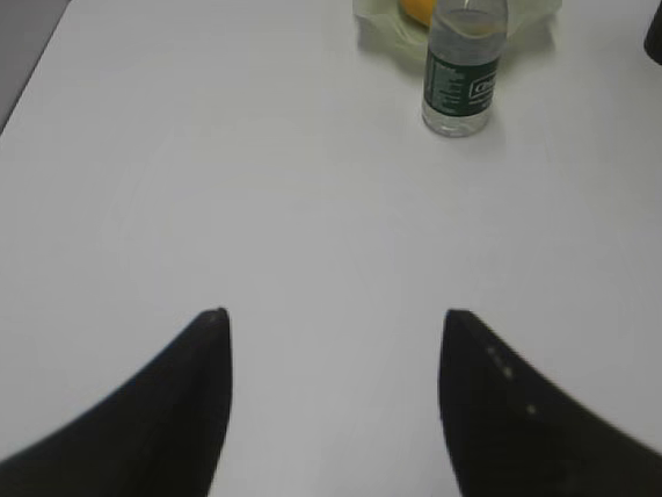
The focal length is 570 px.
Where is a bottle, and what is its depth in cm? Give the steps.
Position in the image: (468, 17)
Edge pixels: (429, 33), (504, 41)
Apparent size = sqrt((504 - 429)^2 + (41 - 33)^2) = 75 px
Actual size: about 5.7 cm
Depth = focal length * actual size / apparent size = 570 * 5.7 / 75 = 43.3 cm
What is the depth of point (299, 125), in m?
0.521
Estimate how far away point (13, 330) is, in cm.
39.5
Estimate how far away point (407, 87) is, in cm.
54.9
